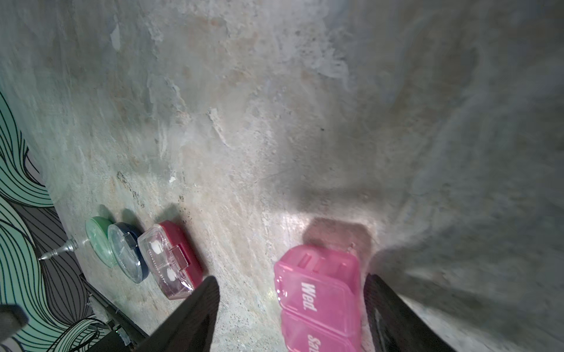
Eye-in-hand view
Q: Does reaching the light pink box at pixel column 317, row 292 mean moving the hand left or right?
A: right
